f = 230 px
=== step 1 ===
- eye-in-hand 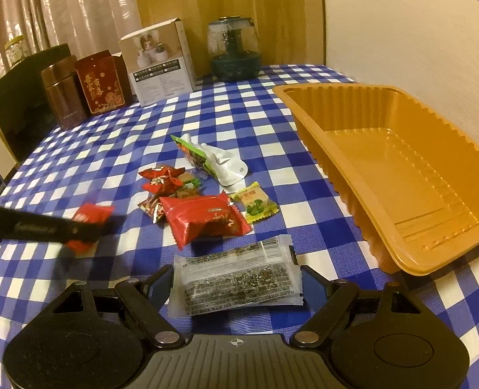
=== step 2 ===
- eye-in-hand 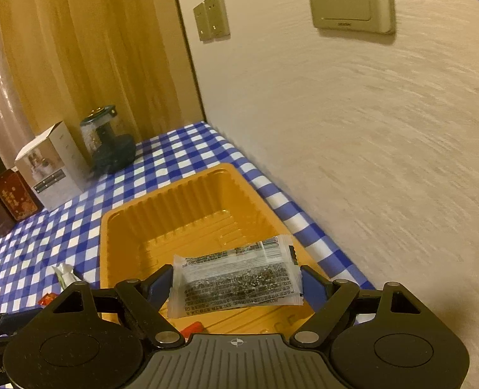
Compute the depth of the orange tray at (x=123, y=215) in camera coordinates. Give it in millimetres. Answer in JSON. {"estimate_mm": 319}
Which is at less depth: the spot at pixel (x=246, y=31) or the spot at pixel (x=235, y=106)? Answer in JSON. {"estimate": "spot at pixel (x=246, y=31)"}
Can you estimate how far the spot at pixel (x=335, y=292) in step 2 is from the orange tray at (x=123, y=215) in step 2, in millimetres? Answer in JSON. {"estimate_mm": 316}
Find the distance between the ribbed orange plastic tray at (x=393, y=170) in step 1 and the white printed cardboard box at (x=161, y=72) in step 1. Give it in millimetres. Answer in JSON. {"estimate_mm": 482}
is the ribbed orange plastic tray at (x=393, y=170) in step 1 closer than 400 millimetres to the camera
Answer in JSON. {"estimate": true}
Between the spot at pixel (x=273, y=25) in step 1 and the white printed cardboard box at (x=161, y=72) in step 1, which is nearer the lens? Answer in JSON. {"estimate": "white printed cardboard box at (x=161, y=72) in step 1"}
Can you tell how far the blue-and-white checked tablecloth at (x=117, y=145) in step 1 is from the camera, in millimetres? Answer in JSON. {"estimate_mm": 370}
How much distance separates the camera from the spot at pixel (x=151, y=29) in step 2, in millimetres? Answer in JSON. {"estimate_mm": 494}
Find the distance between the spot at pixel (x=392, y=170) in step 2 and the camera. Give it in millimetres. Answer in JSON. {"estimate_mm": 164}
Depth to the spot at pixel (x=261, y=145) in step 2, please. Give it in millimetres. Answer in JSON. {"estimate_mm": 397}
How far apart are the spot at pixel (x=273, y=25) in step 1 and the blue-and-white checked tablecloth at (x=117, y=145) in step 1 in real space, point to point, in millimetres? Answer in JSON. {"estimate_mm": 513}
